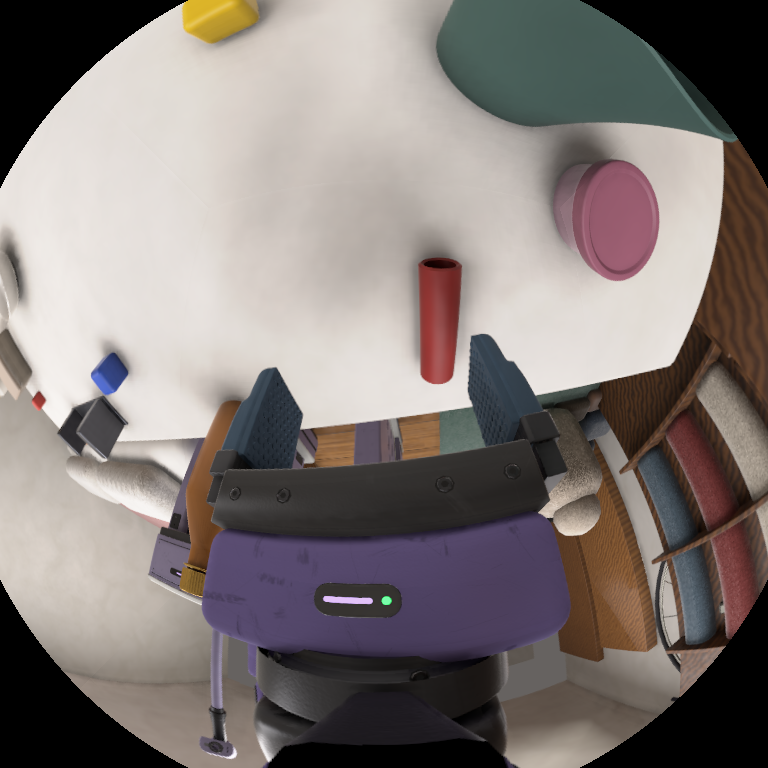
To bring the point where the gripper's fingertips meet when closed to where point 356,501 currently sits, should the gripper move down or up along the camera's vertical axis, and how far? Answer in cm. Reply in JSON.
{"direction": "down", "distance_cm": 3.2}

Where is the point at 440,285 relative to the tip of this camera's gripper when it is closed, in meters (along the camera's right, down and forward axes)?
(0.033, -0.048, -0.006)

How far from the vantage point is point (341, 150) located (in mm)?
92

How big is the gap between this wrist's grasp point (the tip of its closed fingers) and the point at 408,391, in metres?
0.084

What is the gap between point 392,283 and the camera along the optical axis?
0.148 m

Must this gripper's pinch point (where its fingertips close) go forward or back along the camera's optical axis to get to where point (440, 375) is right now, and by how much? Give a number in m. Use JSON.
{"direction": "forward", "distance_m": 0.036}

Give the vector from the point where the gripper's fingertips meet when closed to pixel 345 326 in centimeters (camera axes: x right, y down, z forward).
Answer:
(-2.2, -3.6, 3.6)

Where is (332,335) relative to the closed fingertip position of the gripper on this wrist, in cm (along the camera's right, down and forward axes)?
(-3.1, -3.1, 4.1)

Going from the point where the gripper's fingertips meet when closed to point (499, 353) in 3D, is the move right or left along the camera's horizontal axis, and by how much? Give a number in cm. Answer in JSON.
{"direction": "right", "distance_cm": 5.2}

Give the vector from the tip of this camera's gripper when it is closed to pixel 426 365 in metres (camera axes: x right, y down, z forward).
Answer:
(0.031, -0.010, 0.036)

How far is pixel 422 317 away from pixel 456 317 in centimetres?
2.0

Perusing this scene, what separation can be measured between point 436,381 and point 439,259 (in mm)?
79

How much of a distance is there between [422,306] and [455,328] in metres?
0.024

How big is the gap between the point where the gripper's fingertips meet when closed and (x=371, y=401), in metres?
0.089

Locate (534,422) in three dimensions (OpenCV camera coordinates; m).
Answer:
(0.047, 0.012, 0.072)

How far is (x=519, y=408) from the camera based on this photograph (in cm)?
7.8

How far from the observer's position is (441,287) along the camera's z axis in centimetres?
12.6

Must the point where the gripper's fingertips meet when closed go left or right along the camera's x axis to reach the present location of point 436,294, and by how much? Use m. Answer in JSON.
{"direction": "right", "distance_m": 0.031}

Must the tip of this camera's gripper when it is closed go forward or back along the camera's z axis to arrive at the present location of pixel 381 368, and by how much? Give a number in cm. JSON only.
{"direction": "forward", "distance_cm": 6.2}

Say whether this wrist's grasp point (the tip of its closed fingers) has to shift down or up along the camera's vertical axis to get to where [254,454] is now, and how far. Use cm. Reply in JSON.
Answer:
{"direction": "down", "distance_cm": 3.0}
